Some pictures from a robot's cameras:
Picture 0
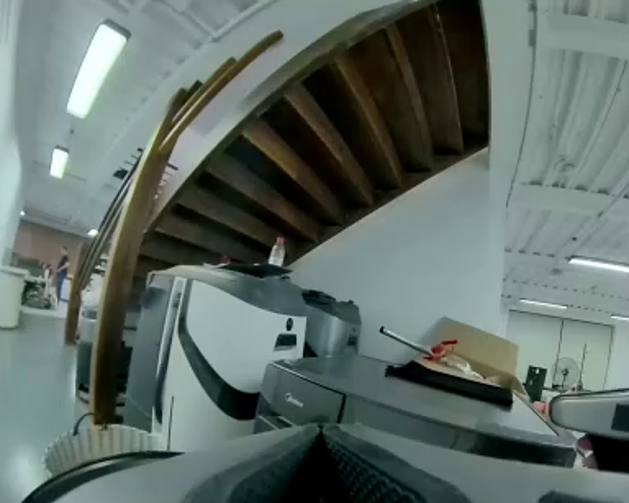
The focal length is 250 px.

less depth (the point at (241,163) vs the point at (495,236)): point at (241,163)
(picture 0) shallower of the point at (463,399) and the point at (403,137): point at (463,399)
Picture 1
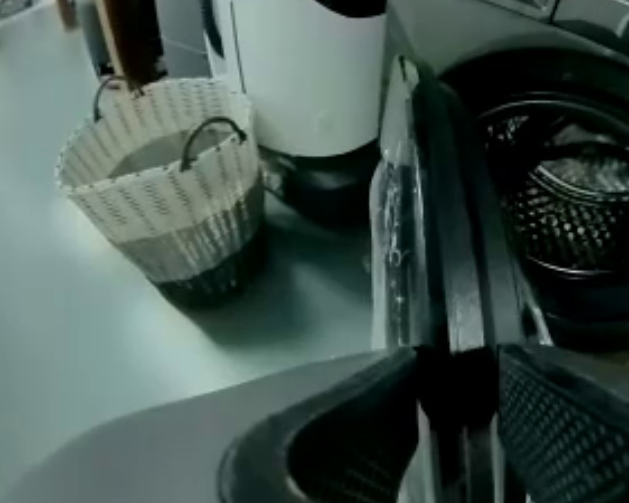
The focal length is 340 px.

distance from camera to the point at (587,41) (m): 0.18
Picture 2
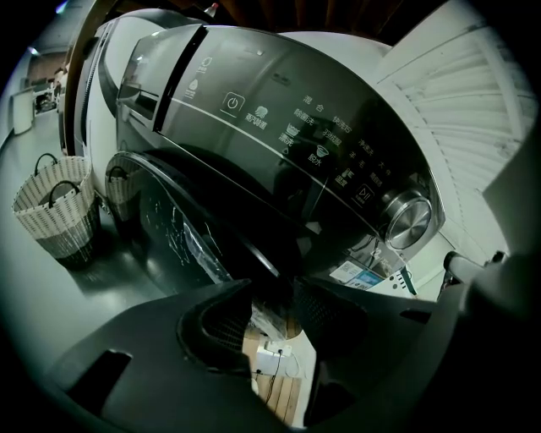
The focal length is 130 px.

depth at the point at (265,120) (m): 0.08
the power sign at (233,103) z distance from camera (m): 0.08
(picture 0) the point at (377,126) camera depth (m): 1.45
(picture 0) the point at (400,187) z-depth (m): 1.96
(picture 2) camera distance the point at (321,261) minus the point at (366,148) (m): 0.06
